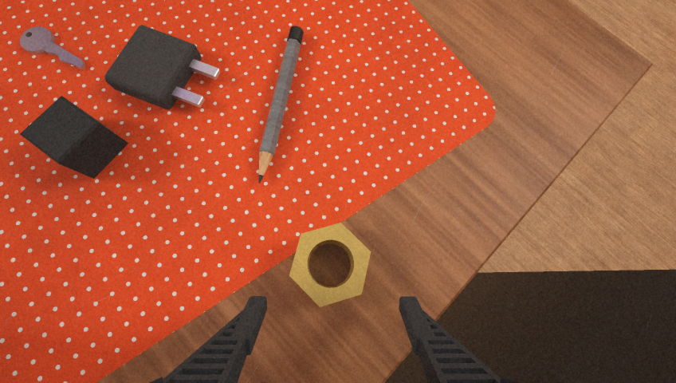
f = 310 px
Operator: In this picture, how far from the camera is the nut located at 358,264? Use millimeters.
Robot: approx. 164 mm
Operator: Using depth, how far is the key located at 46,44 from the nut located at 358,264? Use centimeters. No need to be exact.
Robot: approx. 25 cm
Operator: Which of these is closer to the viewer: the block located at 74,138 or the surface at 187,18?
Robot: the block located at 74,138
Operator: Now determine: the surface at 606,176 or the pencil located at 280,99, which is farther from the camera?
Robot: the surface at 606,176
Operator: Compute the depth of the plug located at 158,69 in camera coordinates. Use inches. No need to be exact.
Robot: approx. 8 in
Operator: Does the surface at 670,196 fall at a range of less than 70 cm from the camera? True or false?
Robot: false
